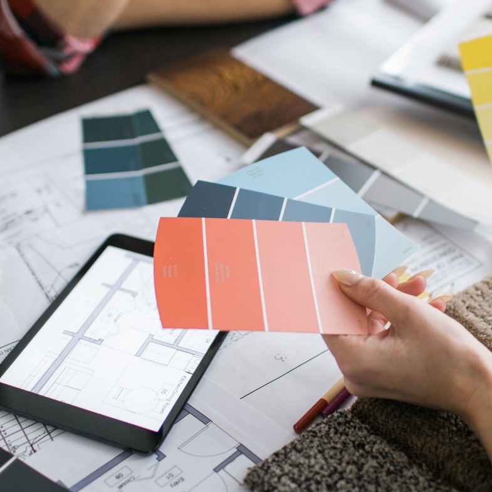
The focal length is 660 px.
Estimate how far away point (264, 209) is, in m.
0.68
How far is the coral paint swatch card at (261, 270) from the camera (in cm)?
60.5
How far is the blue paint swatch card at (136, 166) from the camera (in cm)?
90.9
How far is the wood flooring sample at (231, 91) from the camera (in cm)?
101.8
